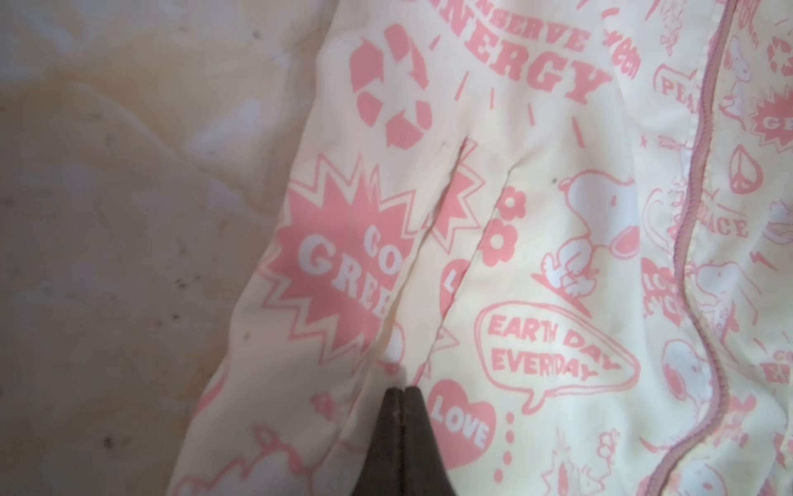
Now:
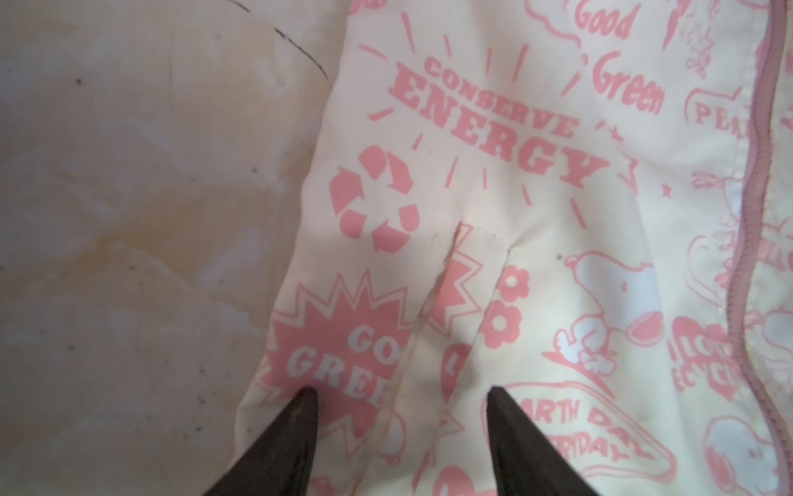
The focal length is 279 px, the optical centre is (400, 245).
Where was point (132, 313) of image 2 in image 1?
[96, 171]
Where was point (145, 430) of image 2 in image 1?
[107, 313]
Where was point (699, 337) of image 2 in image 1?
[656, 275]
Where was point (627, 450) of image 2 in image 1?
[596, 367]
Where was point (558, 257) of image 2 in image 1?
[553, 180]
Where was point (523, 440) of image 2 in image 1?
on the gripper
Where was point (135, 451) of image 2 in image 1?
[92, 336]
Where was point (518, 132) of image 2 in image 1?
[530, 49]
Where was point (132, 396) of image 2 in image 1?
[92, 270]
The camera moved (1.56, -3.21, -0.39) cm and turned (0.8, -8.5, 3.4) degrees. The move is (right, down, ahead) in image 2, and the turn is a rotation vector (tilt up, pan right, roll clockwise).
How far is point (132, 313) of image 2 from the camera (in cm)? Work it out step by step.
Match in image 1: (96, 171)
Lens distortion: small
Without the rotation = (96, 171) rotated by (-0.8, 8.5, -3.4) degrees = (172, 199)
Shift in y = 199 - 313 = -114 px
Pixels from centre = 199 - 245 = -46 px
Depth = (focal length × move down - pixels from centre × move ahead) / shift = (279 × (-3.21) - (-46) × (-0.39)) / (-114) = (-895.59 - 17.94) / (-114) = -913.53 / (-114) = 8.0 cm
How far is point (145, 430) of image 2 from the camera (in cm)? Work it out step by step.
Match in image 1: (107, 313)
Lens distortion: small, but non-square pixels can throw off triangulation
Depth by eye ≈ 8.6 cm
